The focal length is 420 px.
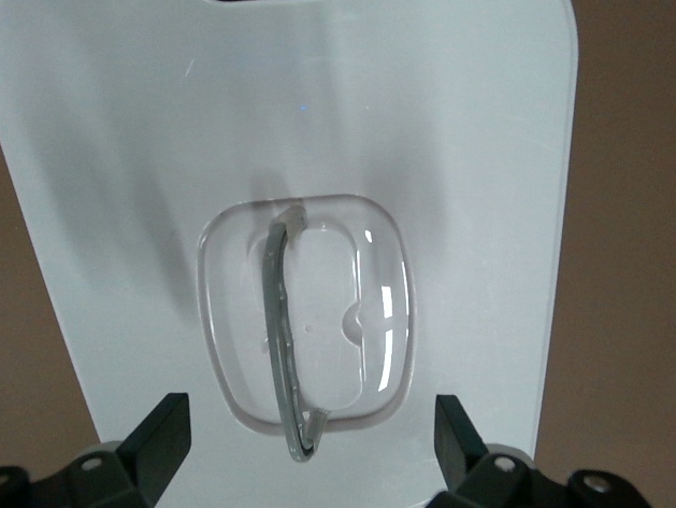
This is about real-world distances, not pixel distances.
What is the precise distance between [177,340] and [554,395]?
0.348 metres

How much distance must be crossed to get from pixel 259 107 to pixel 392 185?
61mm

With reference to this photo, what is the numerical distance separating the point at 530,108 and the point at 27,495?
19.9 centimetres

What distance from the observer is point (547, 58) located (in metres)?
0.156

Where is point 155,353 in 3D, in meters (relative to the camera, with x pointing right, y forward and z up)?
(-0.088, 0.200, -0.048)

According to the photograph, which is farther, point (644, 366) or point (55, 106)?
point (644, 366)

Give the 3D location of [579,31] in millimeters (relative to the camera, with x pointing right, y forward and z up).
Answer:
(167, 287, 153)

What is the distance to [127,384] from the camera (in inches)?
8.14

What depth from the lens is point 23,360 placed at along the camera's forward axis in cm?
33.5

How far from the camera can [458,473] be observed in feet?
0.390

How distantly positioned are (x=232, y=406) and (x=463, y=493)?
0.482ft

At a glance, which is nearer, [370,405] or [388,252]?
[388,252]

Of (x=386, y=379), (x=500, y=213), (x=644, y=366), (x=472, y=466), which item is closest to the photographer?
(x=472, y=466)

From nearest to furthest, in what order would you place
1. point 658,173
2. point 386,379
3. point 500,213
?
point 500,213, point 386,379, point 658,173

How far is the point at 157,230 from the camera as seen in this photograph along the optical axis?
178 millimetres

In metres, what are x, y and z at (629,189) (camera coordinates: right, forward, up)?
(0.227, 0.322, 0.050)

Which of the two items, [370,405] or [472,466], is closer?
[472,466]

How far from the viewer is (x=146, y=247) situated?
0.180 meters

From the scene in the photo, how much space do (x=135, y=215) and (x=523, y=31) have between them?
6.65 inches

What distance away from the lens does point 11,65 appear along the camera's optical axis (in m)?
0.157

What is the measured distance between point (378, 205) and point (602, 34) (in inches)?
9.42

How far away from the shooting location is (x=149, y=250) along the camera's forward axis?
18.1 centimetres

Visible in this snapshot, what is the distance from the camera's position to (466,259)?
0.599ft
